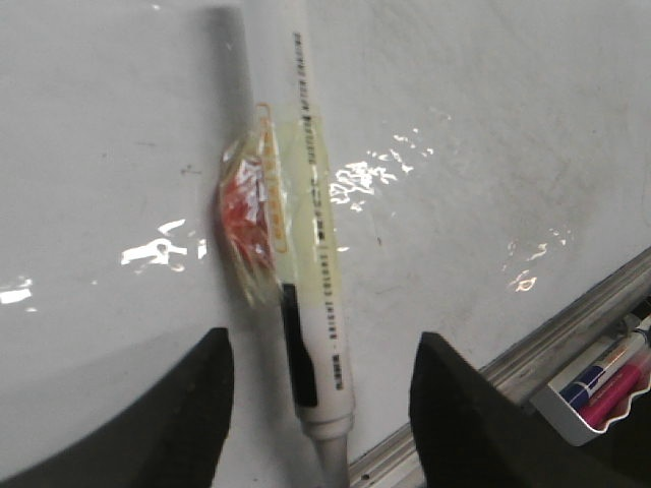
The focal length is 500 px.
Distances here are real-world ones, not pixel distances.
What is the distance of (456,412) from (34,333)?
0.282ft

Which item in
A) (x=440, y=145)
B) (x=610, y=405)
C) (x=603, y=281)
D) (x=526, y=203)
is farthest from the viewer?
(x=610, y=405)

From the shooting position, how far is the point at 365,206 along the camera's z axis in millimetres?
160

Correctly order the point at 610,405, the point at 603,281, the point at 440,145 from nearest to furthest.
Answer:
the point at 440,145
the point at 603,281
the point at 610,405

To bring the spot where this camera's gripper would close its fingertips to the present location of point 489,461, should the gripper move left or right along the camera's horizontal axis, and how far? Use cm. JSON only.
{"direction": "right", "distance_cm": 2.3}

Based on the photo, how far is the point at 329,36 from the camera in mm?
155

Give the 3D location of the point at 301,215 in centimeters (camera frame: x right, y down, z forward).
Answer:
(-0.6, -0.2, 11.3)

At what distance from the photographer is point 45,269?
4.23 inches

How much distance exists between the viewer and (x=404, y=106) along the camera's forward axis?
0.564 feet

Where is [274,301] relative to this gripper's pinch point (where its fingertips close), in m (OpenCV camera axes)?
(-0.012, -0.014, 0.006)

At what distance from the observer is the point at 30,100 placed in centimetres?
10.7

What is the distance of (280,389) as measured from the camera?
140mm

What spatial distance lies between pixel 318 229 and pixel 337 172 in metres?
0.044

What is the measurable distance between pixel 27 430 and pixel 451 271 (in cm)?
13.4

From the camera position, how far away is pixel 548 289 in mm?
217

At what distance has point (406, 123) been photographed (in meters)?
0.172

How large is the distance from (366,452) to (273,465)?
34mm

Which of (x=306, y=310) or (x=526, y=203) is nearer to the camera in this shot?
(x=306, y=310)

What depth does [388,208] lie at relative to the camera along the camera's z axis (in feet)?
0.543

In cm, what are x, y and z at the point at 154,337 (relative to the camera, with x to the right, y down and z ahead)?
(-4.1, 2.7, 12.0)

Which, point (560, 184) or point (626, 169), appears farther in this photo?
point (626, 169)

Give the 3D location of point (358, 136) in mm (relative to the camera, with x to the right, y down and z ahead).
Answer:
(10, -28, 160)

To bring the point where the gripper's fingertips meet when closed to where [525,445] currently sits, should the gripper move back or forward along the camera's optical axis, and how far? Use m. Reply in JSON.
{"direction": "back", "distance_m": 0.046}

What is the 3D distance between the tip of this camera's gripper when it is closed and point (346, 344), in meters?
0.007

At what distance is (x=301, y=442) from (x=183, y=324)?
0.050 m

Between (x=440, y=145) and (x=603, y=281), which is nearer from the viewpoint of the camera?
(x=440, y=145)

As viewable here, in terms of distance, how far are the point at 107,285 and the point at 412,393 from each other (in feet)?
0.242
